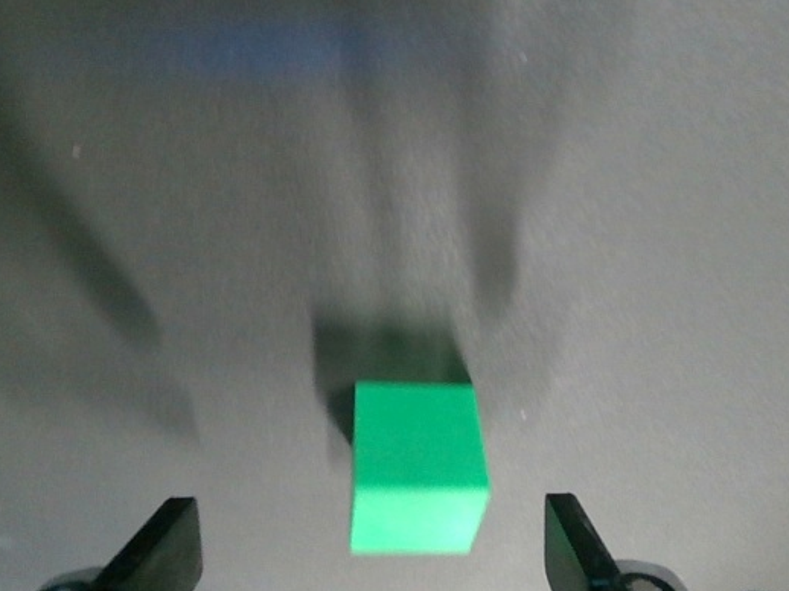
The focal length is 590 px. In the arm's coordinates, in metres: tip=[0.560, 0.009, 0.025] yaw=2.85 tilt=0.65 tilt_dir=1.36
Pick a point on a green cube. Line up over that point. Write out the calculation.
Green cube: pixel (422, 486)
Where the gripper would land: (374, 534)
Offset right in the image ≈ 0.013 m
Offset up in the image ≈ 0.023 m
Image right, in the arm's axes = (cos(yaw), sin(yaw)) = (cos(2.85), sin(2.85)) = (-0.958, 0.287)
Image up, in the arm's axes = (-sin(yaw), cos(yaw)) = (-0.287, -0.958)
Move = offset right × image right + offset up × image up = 0.013 × (-0.958, 0.287) + 0.023 × (-0.287, -0.958) = (-0.019, -0.018) m
Goal = tip + move = (0.560, 0.009) + (-0.019, -0.018) = (0.541, -0.009) m
Length of the move = √((-0.019)² + (-0.018)²) = 0.026 m
Already lined up (within 0.02 m)? 0.026 ≥ 0.02, so no
